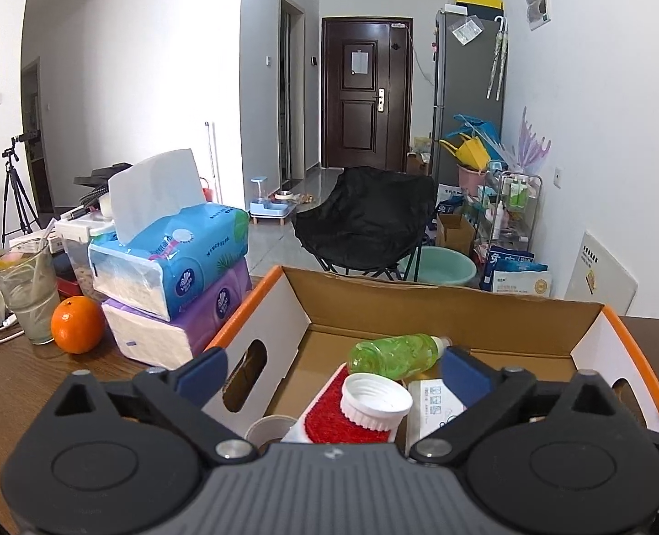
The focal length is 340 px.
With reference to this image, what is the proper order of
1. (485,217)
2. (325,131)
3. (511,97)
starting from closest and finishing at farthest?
(485,217)
(511,97)
(325,131)

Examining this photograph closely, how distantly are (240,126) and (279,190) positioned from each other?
92.9cm

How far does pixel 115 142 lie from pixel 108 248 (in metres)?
3.17

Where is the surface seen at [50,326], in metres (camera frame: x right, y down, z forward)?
(-0.323, 0.069, 0.293)

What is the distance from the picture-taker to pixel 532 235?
5.362 ft

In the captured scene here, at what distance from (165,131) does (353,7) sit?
283.6cm

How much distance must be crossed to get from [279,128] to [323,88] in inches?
52.42

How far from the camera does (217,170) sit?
2495 millimetres

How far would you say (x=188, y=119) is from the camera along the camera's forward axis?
2336mm

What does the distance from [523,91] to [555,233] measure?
108.5cm

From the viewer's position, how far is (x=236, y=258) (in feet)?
1.08

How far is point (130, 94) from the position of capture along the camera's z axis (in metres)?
2.32

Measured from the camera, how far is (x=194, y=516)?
0.129 ft

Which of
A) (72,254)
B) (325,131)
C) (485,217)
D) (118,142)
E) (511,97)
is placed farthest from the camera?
(325,131)

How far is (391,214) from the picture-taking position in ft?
4.78

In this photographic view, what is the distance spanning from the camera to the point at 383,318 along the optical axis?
1.018ft

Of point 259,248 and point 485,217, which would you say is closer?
point 485,217

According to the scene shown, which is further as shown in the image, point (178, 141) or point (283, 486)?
point (178, 141)

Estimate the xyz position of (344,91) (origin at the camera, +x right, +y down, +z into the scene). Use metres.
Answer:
(0.181, -2.244, 3.941)

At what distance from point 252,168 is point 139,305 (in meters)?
2.57

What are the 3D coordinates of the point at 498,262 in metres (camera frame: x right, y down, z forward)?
(0.815, -0.023, 1.507)

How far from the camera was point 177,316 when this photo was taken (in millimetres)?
251

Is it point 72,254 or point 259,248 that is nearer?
point 72,254
